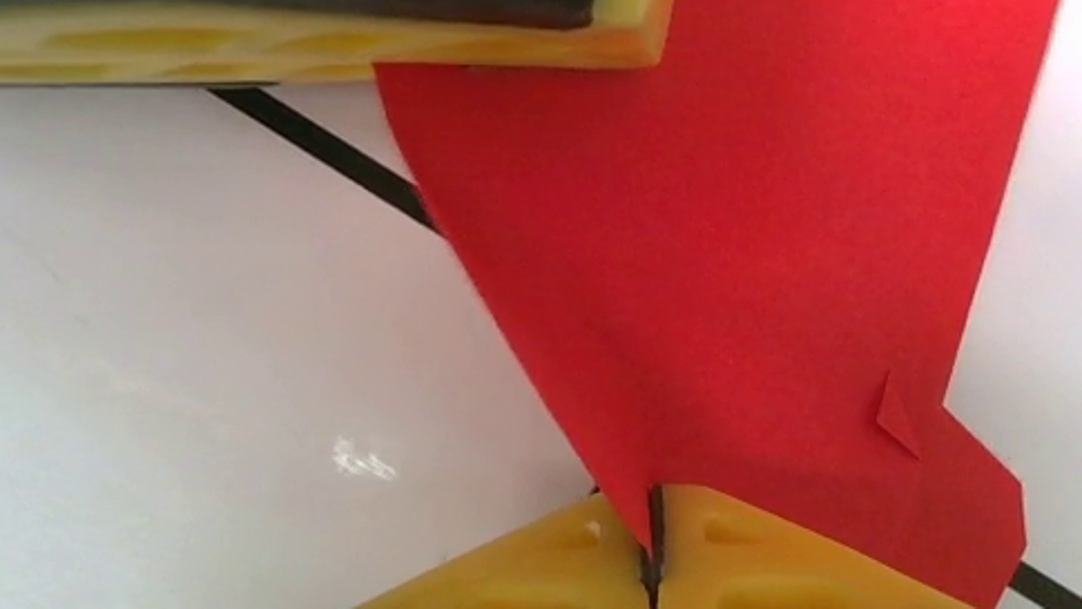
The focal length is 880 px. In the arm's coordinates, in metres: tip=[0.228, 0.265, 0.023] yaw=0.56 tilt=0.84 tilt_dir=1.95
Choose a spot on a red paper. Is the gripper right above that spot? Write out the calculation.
Red paper: pixel (815, 119)
Spot straight below the gripper: (628, 543)
Gap right in the image ≈ 0.026 m
Gap up in the image ≈ 0.056 m
Image right, in the arm's axes = (cos(yaw), sin(yaw)) = (cos(0.56), sin(0.56)) = (0.847, 0.531)
Image up, in the arm's axes = (-sin(yaw), cos(yaw)) = (-0.531, 0.847)
Move = gap right * image right + gap up * image up = 0.026 * (0.847, 0.531) + 0.056 * (-0.531, 0.847) = (-0.008, 0.061) m
New position = tip + move = (0.228, 0.265) + (-0.008, 0.061) = (0.220, 0.326) m
Length of the move = sqrt((-0.008)^2 + 0.061^2) = 0.062 m
Lined up (within 0.02 m)? 0.062 >= 0.02, so no
